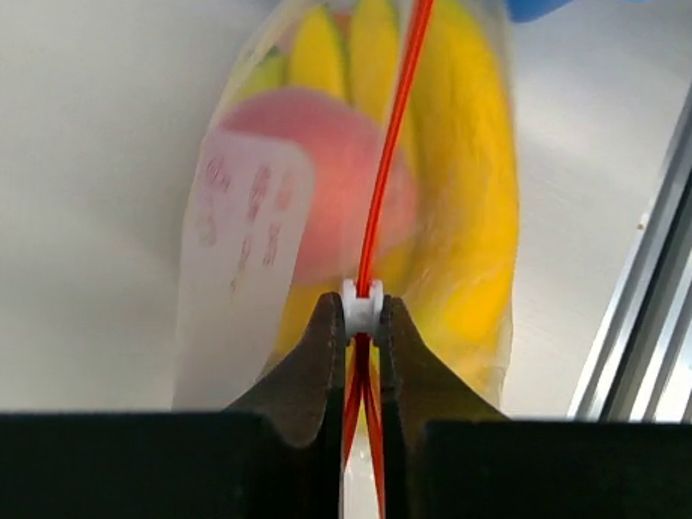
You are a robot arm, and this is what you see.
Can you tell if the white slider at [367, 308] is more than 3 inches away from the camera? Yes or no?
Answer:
yes
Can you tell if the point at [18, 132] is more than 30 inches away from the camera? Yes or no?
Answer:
no
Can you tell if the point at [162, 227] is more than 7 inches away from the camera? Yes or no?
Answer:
yes
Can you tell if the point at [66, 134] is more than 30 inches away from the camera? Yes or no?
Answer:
no
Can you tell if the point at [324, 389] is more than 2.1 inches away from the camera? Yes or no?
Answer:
yes
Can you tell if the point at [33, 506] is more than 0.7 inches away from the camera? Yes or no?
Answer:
yes
